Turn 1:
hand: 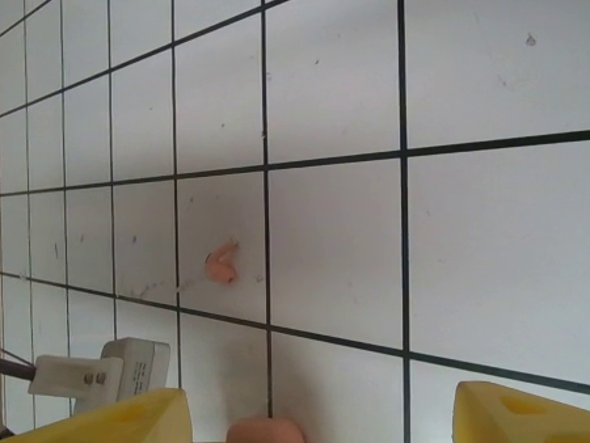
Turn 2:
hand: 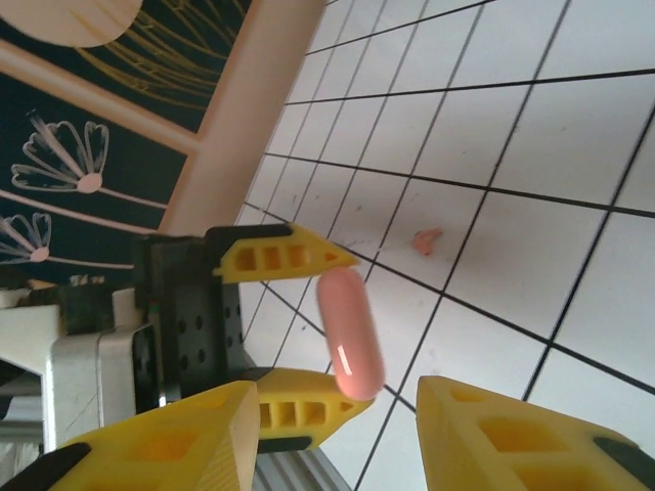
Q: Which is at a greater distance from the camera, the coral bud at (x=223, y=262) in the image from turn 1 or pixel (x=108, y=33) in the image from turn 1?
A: Pixel (x=108, y=33) in the image from turn 1
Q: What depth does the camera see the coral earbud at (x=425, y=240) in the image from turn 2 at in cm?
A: ~38.3 centimetres
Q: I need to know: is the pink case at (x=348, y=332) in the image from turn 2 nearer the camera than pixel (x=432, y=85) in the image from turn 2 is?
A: Yes
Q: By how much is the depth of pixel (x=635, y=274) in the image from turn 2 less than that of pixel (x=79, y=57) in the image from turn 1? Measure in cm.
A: 25.4 centimetres
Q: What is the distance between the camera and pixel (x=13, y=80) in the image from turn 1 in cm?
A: ~62.6 centimetres
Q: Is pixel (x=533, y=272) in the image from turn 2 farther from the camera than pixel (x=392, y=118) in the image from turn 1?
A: Yes
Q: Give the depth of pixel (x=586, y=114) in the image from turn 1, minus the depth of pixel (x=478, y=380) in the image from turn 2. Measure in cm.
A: -10.9 centimetres
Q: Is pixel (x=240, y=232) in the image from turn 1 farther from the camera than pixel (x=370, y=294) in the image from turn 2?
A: No
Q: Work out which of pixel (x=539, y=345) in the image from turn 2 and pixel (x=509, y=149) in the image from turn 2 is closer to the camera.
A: Pixel (x=539, y=345) in the image from turn 2
